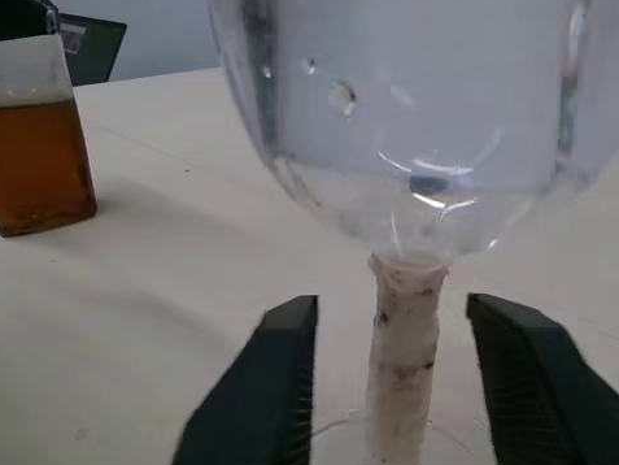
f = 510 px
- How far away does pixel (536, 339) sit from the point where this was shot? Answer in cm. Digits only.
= 7.1
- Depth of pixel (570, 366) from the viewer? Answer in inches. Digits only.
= 2.6
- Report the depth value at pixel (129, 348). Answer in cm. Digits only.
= 20.8
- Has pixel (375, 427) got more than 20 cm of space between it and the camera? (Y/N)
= N.
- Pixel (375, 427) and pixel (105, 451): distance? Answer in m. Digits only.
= 0.094
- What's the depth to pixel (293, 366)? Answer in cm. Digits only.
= 6.9
